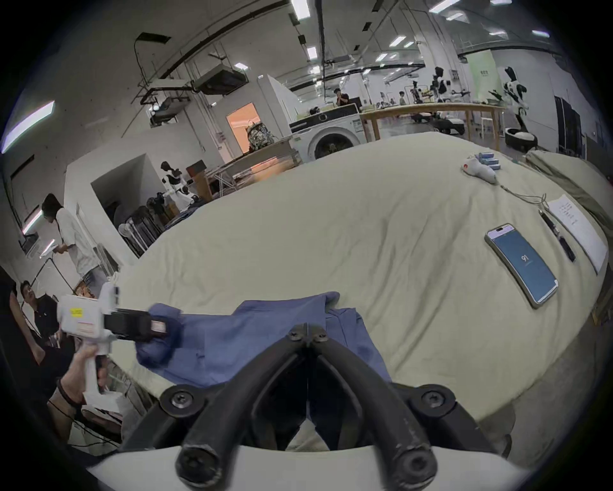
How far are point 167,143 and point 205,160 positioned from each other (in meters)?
1.578

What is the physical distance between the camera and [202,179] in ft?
14.606

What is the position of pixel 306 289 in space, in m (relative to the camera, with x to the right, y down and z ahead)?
(0.000, 0.069, 0.282)

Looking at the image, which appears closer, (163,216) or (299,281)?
(299,281)

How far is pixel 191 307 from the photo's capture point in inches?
13.49

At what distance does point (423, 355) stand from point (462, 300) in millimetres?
84

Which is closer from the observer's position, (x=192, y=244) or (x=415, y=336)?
(x=415, y=336)

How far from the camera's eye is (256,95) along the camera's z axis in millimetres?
4579

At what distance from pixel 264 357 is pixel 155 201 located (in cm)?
550.0

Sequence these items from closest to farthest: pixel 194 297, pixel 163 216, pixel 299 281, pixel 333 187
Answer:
pixel 299 281 → pixel 194 297 → pixel 333 187 → pixel 163 216

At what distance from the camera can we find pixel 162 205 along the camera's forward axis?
369.0 cm

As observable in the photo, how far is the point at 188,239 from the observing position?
2.293 feet

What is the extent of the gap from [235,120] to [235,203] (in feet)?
21.164

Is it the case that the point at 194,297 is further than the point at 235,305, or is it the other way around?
the point at 194,297

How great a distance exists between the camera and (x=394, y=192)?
39.7 centimetres

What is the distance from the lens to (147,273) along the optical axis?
2.019 ft

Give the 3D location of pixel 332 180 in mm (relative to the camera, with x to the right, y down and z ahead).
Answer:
(92, -231, 609)

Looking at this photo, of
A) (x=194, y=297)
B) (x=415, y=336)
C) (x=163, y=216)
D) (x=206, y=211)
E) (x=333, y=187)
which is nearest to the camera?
(x=415, y=336)

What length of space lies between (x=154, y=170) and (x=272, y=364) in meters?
5.857

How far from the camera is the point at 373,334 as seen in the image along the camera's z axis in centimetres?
19.0

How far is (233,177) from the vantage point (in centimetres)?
176.5

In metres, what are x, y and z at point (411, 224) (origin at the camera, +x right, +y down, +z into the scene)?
(0.191, -0.038, 0.294)

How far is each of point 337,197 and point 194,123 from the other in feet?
22.624
